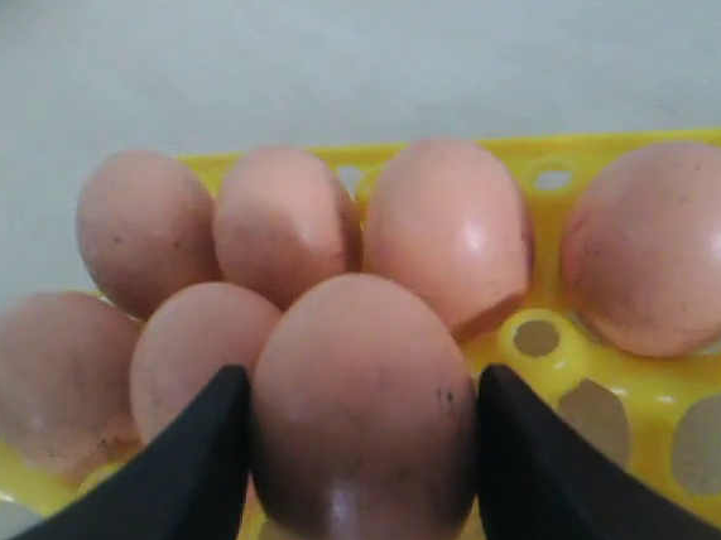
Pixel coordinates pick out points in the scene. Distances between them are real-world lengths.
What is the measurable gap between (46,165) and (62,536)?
12.05 inches

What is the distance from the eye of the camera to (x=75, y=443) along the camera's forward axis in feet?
0.521

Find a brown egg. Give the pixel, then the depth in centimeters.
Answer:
[364,410], 9.7 centimeters

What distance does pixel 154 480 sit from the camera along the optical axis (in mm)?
81

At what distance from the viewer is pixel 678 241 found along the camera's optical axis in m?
0.122

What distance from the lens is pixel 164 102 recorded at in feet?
1.086

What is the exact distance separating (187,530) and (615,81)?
226mm

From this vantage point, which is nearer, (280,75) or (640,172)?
(640,172)

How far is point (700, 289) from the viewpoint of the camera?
122 mm

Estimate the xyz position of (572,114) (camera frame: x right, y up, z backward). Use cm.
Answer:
(8.2, 6.0, -23.7)

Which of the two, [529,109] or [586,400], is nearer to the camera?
[586,400]

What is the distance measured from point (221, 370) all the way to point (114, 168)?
0.096m

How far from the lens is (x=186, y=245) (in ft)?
0.598

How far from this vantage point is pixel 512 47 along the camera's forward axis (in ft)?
0.885

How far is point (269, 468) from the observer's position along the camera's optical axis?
103 millimetres

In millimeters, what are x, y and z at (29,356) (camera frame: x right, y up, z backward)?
(-80, -21, -154)

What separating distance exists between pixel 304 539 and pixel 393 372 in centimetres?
3.0

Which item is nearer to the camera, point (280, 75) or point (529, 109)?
point (529, 109)
